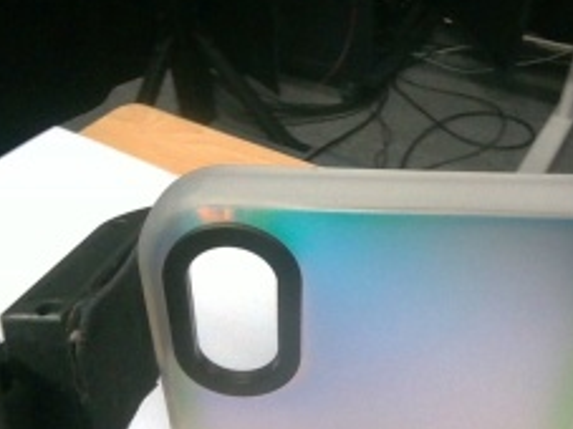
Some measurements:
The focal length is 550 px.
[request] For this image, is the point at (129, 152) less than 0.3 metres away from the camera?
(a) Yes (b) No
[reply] b
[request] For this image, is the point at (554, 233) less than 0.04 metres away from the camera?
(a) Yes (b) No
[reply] b
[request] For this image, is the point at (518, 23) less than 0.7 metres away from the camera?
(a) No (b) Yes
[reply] a
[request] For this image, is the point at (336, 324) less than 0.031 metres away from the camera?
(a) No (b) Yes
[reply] a
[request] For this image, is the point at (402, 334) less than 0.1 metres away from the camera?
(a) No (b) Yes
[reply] b
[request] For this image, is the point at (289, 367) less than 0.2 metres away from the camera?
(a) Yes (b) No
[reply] a
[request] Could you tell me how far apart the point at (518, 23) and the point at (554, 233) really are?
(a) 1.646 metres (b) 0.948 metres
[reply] a
